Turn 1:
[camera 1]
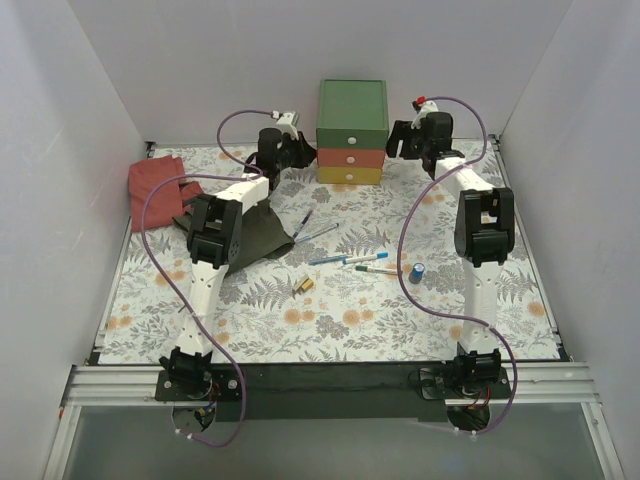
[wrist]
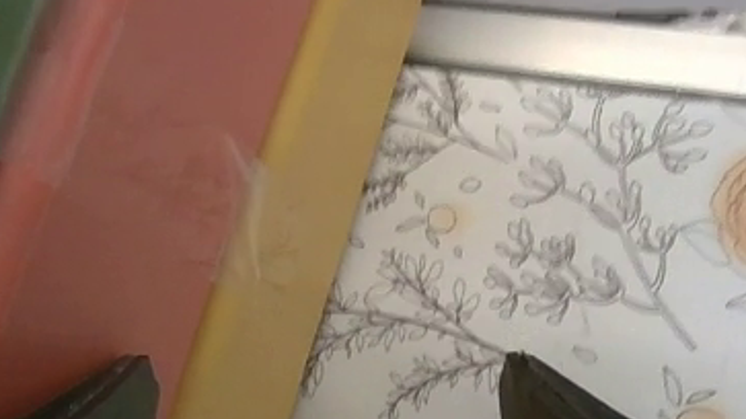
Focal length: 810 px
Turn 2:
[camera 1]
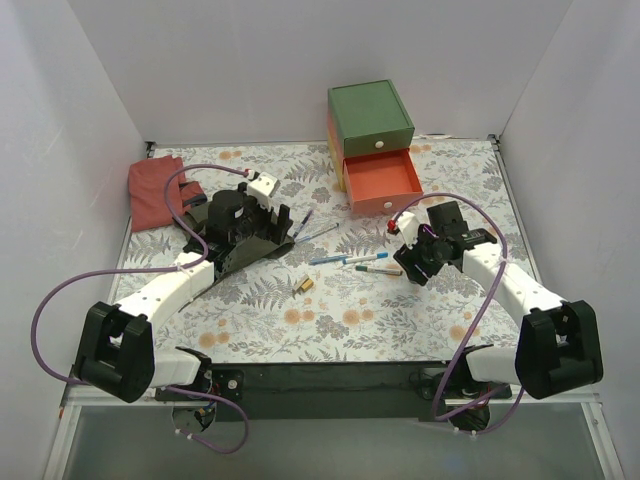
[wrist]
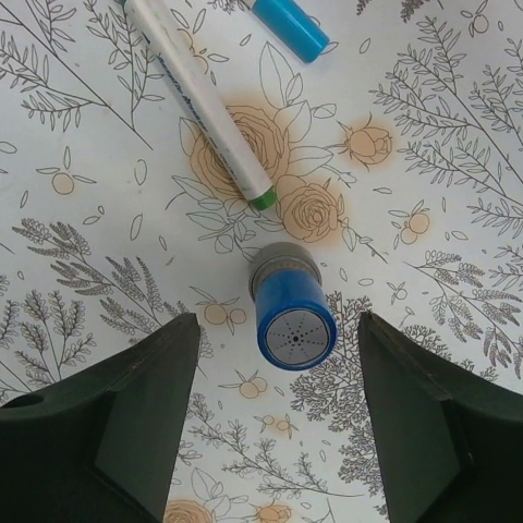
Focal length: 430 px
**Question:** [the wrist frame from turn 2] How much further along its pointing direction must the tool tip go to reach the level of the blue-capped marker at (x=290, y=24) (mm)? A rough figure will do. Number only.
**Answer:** 92

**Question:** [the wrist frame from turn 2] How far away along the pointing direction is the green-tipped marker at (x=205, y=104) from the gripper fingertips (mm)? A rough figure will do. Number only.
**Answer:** 74

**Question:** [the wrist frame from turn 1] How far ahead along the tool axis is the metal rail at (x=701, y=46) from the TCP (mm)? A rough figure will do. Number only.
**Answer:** 131

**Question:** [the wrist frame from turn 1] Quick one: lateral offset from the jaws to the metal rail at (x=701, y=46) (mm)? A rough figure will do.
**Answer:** right 115

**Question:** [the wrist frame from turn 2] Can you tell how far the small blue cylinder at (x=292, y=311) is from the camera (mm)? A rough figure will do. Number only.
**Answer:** 142

